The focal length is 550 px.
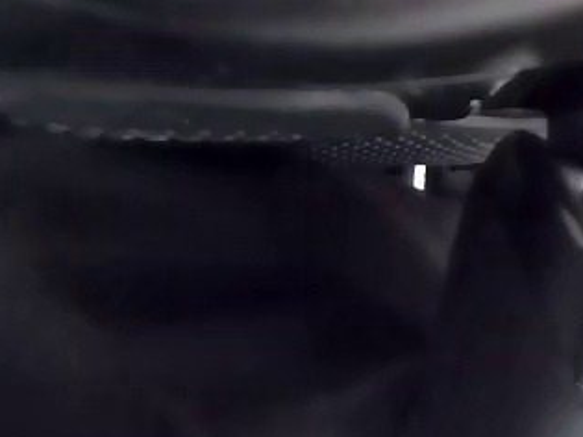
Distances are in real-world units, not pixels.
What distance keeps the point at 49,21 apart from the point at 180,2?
13 mm

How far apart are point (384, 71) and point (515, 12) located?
0.013 m

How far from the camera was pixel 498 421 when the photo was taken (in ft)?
0.194

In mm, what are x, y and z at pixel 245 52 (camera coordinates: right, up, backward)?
(-4, 16, -55)

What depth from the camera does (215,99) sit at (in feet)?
0.206

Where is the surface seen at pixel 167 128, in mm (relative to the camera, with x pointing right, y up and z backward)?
(-14, 10, -67)

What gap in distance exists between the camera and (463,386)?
67 mm

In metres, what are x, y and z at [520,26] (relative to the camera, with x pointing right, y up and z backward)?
(0.020, 0.017, -0.049)

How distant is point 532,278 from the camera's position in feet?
0.182

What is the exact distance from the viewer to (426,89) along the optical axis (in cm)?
6.0

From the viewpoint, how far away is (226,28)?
52mm

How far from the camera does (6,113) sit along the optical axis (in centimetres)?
6.5

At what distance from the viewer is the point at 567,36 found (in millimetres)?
50

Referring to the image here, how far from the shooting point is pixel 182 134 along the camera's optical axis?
6.8cm

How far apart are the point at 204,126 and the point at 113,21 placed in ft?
0.054
